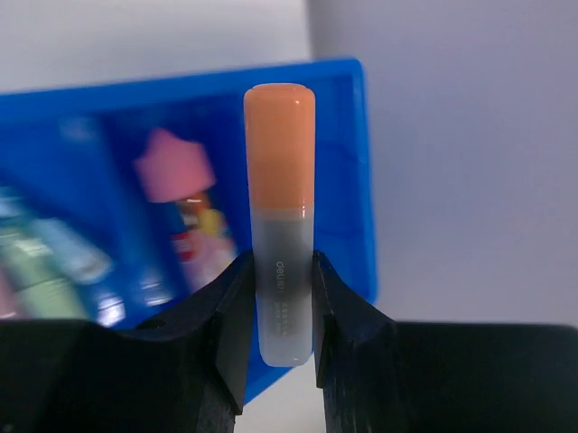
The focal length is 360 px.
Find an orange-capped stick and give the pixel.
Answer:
[280,225]

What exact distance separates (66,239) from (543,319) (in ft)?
1.126

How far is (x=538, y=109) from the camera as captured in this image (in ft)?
0.782

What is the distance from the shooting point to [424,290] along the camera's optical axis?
0.355 metres

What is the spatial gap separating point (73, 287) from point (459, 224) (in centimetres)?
29.2

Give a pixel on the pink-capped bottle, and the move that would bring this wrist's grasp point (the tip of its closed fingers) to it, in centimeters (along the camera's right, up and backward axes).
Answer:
(176, 185), offset (-6.7, 3.6, -6.6)

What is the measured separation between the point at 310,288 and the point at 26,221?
0.159 m

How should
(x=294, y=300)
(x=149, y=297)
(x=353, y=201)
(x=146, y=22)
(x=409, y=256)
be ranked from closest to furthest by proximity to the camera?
(x=294, y=300) < (x=146, y=22) < (x=149, y=297) < (x=353, y=201) < (x=409, y=256)

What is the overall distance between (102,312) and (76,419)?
223 millimetres

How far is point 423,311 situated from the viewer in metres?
0.363

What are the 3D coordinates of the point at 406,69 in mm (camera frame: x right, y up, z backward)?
(93, 122, -298)

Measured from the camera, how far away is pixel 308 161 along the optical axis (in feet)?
0.394

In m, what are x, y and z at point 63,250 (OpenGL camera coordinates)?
(-0.134, -0.021, -0.201)

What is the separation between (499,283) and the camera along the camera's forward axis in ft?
0.969

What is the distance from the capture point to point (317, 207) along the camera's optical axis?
0.312 m

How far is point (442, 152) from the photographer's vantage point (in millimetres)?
298

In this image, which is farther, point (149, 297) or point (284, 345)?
point (149, 297)

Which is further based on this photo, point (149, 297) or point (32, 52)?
point (149, 297)

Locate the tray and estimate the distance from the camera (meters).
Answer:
(354,171), 0.271 meters

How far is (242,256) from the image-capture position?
135 millimetres
